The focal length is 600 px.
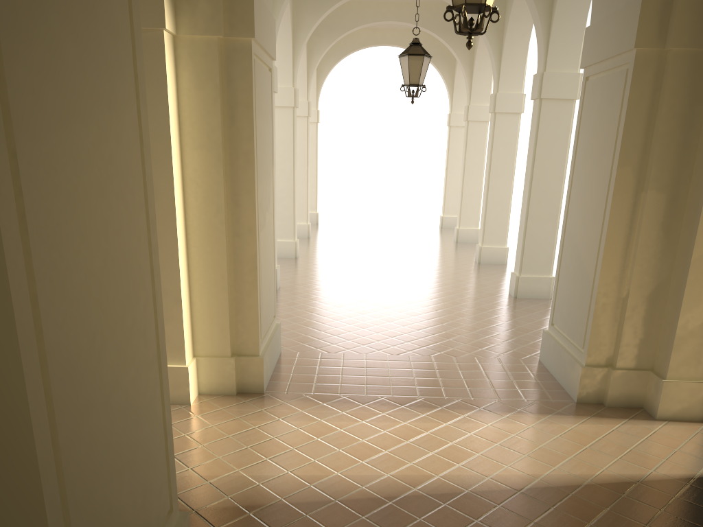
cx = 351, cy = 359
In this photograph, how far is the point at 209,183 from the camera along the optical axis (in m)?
5.98

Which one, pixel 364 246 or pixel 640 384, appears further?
pixel 364 246

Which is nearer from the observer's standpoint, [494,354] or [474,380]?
[474,380]

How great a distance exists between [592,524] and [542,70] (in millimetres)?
8738

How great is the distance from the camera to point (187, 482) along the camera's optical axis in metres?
4.92

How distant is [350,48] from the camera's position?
67.8ft

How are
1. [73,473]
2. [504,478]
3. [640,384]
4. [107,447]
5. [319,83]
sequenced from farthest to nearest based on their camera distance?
[319,83] → [640,384] → [504,478] → [107,447] → [73,473]

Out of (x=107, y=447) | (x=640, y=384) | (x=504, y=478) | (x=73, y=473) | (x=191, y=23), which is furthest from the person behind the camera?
(x=640, y=384)

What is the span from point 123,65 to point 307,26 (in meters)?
12.7

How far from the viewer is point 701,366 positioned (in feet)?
20.3

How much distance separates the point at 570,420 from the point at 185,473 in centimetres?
390

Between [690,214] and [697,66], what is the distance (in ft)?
4.38

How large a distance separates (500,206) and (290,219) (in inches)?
206

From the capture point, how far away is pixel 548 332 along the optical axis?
7.88 metres

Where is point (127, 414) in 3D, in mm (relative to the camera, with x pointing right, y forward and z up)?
(-1056, 2832, -258)

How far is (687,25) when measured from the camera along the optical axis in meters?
5.43

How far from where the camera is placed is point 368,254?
16231mm

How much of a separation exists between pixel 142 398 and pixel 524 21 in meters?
13.6

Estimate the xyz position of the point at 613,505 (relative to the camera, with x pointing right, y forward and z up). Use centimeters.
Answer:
(207, 475, -115)

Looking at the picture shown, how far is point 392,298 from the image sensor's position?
37.1ft

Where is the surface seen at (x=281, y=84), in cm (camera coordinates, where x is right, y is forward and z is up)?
(-164, 1404, 642)

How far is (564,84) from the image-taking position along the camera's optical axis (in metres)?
10.4

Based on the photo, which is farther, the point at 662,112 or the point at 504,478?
the point at 662,112
